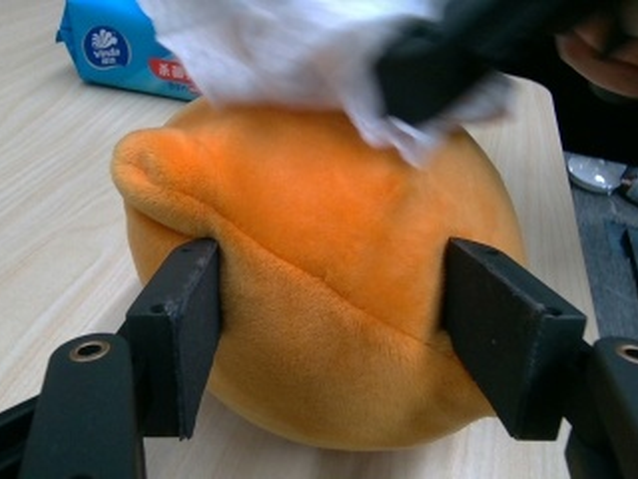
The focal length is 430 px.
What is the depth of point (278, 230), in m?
0.086
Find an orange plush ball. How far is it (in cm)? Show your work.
Position in the image: (321, 248)
Opposite edges: (298, 441), (327, 113)
Size in pixels = sqrt((327 - 298)**2 + (441 - 113)**2) = 329 px
Real size ~ 7.2 cm
Depth = focal length * real size / size in pixels = 430 * 7.2 / 329 = 9.4 cm
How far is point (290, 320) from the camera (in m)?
0.086
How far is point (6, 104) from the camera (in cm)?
29.4
